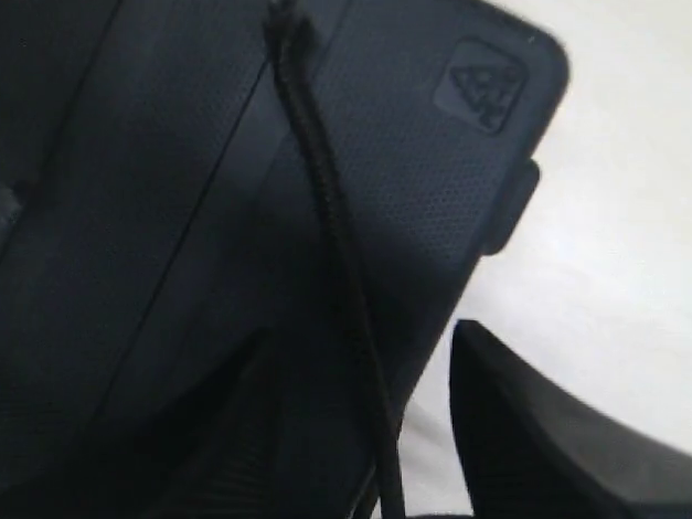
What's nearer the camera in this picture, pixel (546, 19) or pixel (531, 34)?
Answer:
pixel (531, 34)
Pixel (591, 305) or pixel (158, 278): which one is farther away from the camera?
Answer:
pixel (591, 305)
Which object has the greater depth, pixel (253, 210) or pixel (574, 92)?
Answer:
pixel (574, 92)
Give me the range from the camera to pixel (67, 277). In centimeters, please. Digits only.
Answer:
13.0
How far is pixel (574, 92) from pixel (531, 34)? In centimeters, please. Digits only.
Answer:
7.8
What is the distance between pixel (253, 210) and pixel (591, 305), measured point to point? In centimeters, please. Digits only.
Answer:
14.3
